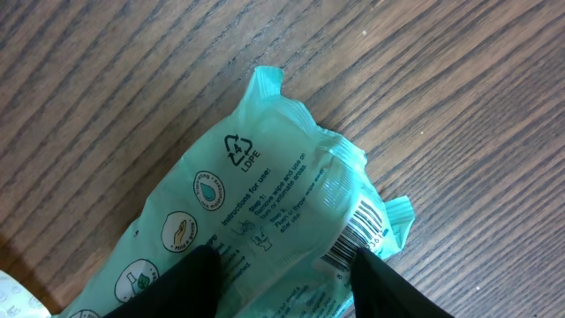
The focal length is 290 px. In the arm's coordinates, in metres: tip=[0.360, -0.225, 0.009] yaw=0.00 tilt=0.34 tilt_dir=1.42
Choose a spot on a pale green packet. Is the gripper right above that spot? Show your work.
Pale green packet: at (266, 194)
Spot straight below the gripper: (280, 261)
Gap right in the image ≈ -0.005 m
Gap up in the image ≈ 0.025 m
Image right, in the arm's axes = (cos(yaw), sin(yaw)) = (cos(0.00), sin(0.00)) = (1.000, 0.000)
Image up, in the arm's axes = (-sin(yaw), cos(yaw)) = (0.000, 1.000)
Move = gap right * image right + gap up * image up = -0.005 * (1.000, 0.000) + 0.025 * (0.000, 1.000) = (-0.005, 0.025) m
New position = tip + move = (0.360, -0.225) + (-0.005, 0.025) = (0.355, -0.200) m
Distance to move = sqrt((-0.005)^2 + 0.025^2) = 0.025 m
Lined up (within 0.02 m)? 0.025 >= 0.02, so no
